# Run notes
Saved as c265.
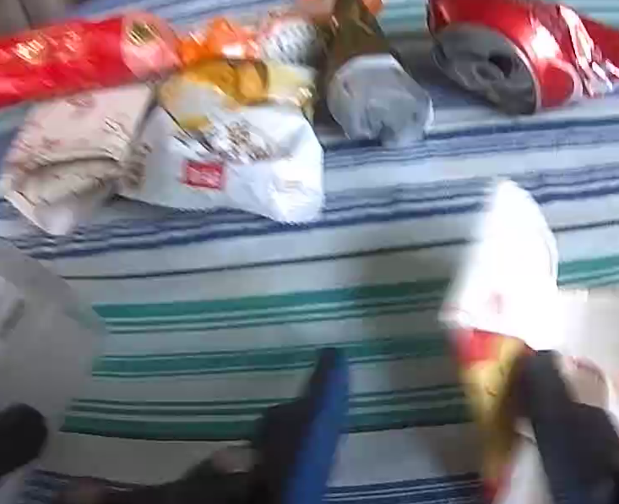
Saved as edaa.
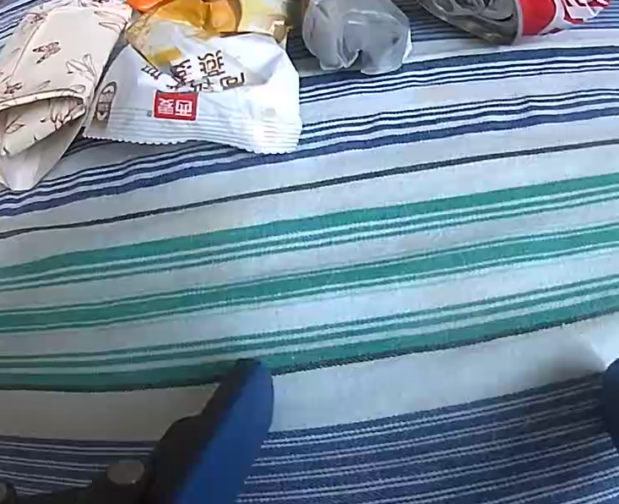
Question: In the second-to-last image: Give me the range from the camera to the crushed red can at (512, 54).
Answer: 166 millimeters.

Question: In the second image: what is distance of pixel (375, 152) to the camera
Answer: 168 millimeters.

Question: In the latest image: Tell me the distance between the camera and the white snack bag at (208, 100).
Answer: 163 millimeters.

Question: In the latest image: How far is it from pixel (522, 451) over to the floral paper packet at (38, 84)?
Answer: 196 millimeters.

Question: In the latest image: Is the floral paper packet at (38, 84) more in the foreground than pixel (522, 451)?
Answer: No.

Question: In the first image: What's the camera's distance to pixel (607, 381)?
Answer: 112 millimeters.

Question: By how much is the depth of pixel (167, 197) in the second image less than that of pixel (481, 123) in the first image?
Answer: 29 millimeters.

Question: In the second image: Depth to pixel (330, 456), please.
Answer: 114 millimeters.

